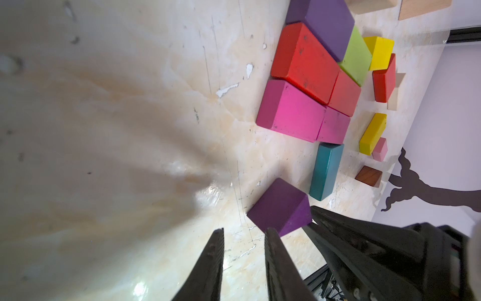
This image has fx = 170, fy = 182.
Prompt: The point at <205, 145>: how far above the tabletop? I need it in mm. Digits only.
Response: 0

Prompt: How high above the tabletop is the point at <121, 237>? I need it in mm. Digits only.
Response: 0

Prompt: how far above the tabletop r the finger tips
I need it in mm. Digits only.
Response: 27

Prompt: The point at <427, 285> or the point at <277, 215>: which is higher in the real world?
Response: point at <427, 285>

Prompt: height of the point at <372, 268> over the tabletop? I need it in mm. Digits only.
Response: 76

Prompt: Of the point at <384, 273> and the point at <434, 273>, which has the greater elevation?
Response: point at <434, 273>

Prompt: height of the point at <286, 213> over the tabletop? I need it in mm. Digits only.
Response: 25

